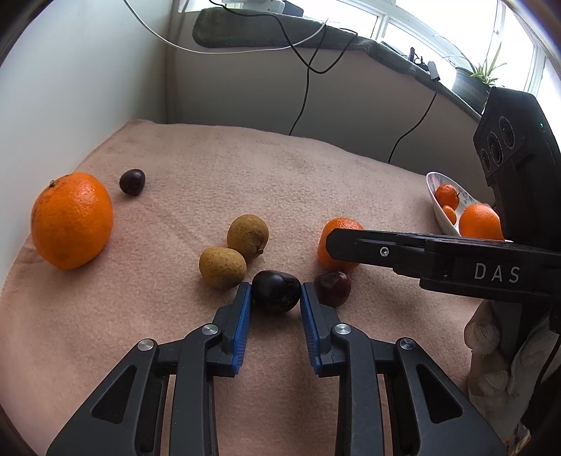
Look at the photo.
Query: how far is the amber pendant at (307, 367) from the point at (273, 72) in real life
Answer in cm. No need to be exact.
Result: I don't see the amber pendant anywhere in the frame.
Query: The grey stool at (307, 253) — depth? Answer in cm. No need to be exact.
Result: I don't see the grey stool anywhere in the frame.
Query: Identify the one closer to the camera: the dark cherry at (276, 290) or the point at (352, 60).
Result: The dark cherry at (276, 290) is in front.
